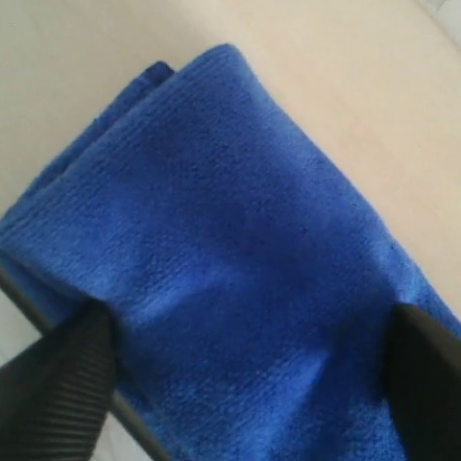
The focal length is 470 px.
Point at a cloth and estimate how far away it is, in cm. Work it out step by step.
Location: (237, 241)
Opposite edges: (124, 395), (359, 193)
Size in the image = sqrt((359 - 124)**2 + (395 - 193)**2) = 310 px
True size ~ 7.3 cm
Depth = focal length * true size / size in the image = 470 * 7.3 / 310 = 11.1 cm
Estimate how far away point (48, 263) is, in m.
0.10
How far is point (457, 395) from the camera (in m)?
0.09
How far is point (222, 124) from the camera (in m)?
0.12
